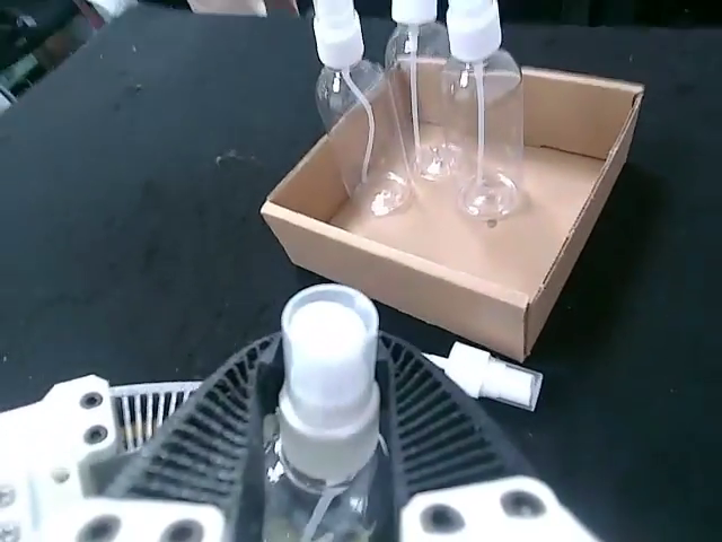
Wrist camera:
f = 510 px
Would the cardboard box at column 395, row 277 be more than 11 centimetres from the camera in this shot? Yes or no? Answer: yes
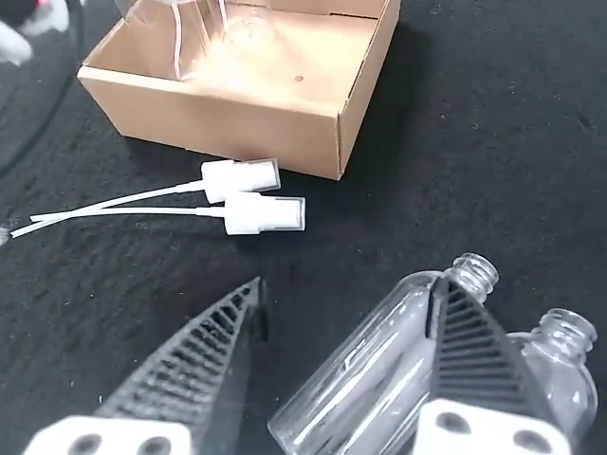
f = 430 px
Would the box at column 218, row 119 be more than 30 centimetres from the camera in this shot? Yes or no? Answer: no
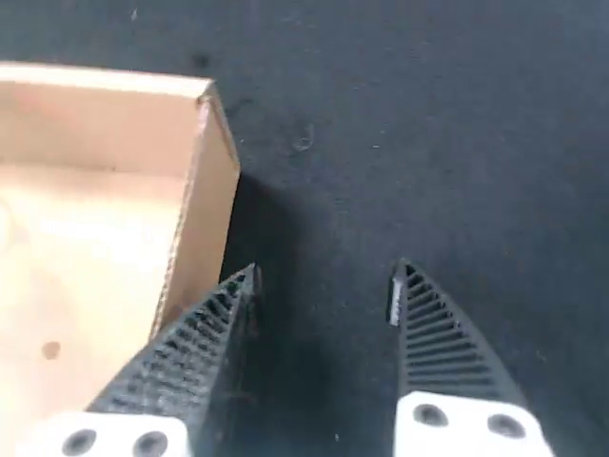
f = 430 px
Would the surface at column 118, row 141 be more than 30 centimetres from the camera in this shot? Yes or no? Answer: no
